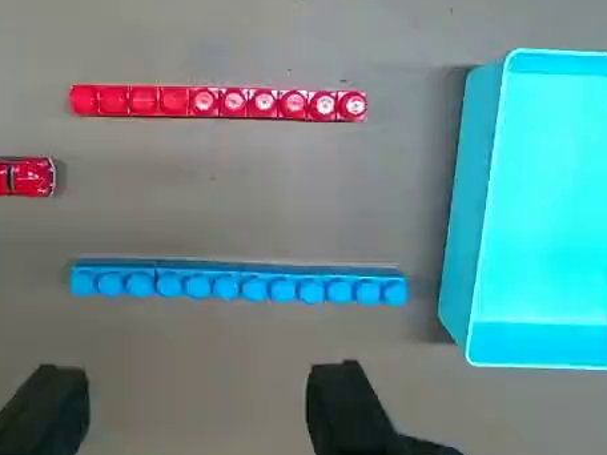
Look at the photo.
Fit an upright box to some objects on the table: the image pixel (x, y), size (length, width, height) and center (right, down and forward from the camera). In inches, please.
blue toy brick row: [140, 278]; [14.7, 1.6, 2.1]; [-2.9, 2.3, 23.2] in

